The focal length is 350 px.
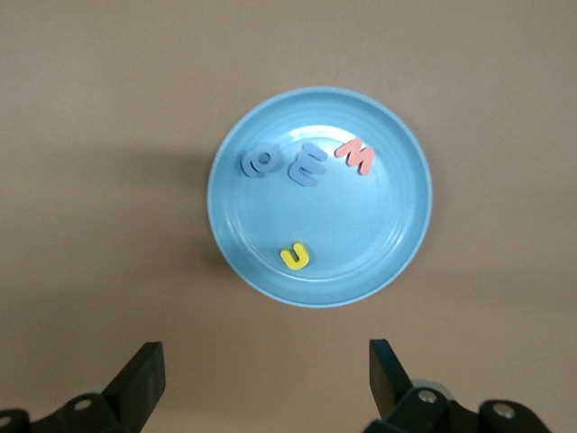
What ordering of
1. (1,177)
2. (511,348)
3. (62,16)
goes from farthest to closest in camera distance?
1. (511,348)
2. (1,177)
3. (62,16)

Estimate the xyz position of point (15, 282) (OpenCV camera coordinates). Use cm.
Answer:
(-28.4, 6.7, 35.8)

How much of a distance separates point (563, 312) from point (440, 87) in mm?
259

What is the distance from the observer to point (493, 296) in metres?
0.35

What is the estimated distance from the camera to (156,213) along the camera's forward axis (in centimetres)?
33.8

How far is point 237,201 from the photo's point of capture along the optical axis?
326mm

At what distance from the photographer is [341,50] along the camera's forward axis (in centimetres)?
30.2

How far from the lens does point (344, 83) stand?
1.012 ft

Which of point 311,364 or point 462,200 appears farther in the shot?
point 311,364

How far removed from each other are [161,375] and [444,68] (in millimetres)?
315

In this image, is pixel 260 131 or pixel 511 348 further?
pixel 511 348

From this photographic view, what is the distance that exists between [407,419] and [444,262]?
27.8 cm

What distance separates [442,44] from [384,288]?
229 millimetres

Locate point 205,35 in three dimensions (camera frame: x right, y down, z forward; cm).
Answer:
(-7.4, -15.9, 30.2)

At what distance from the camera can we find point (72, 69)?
310 millimetres

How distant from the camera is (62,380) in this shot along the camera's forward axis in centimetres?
38.3

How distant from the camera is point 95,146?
0.33 metres

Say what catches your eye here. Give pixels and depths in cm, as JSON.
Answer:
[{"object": "blue plate", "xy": [361, 231], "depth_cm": 33.2}]
